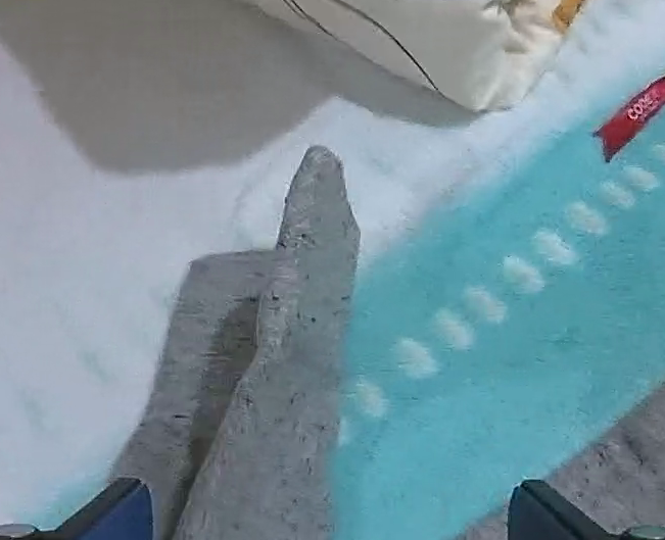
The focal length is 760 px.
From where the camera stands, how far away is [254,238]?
285 millimetres

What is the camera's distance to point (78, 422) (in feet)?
0.808

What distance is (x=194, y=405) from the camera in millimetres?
240

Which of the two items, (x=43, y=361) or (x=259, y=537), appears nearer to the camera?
(x=259, y=537)

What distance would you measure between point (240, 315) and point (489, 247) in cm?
9.0

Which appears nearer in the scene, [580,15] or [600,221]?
[600,221]

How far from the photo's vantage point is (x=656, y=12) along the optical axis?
0.343 meters

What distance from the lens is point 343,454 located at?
22.4 cm

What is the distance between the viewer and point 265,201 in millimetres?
296

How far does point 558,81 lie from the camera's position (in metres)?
0.317

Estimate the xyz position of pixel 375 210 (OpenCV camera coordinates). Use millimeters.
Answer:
(16, -22, 284)

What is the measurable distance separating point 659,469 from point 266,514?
116 millimetres

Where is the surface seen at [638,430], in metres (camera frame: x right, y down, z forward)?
(0.093, 0.047, 0.214)

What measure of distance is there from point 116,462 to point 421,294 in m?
0.115

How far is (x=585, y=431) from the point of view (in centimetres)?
21.8

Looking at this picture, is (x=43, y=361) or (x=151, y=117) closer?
(x=43, y=361)

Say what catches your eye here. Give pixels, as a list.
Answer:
- pants (294, 427)

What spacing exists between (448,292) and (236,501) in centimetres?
10.1
